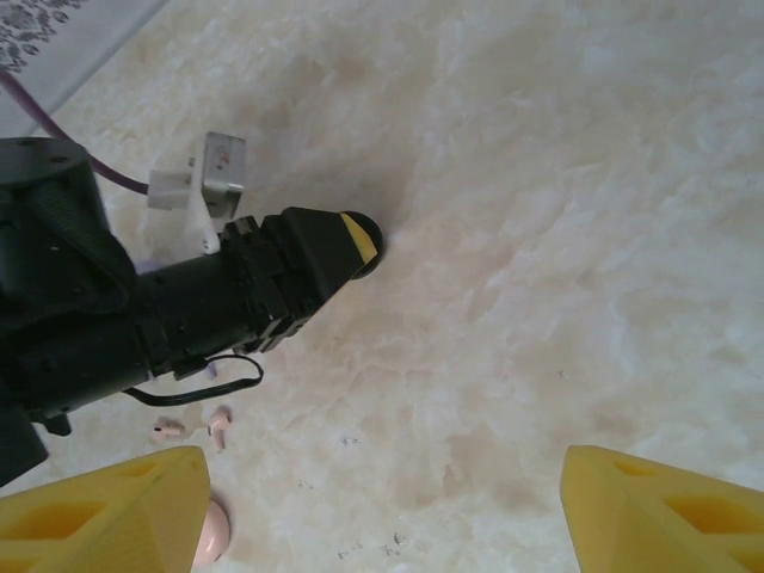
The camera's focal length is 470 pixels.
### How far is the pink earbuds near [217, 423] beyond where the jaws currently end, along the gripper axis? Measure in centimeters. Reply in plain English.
The fingertips would draw level with the pink earbuds near [217, 423] after a forward move of 23.3 cm.

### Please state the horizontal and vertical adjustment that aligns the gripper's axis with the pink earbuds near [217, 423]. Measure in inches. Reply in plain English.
The sideways and vertical offset from the gripper's axis to the pink earbuds near [217, 423] is 5.3 in left and 7.6 in down.

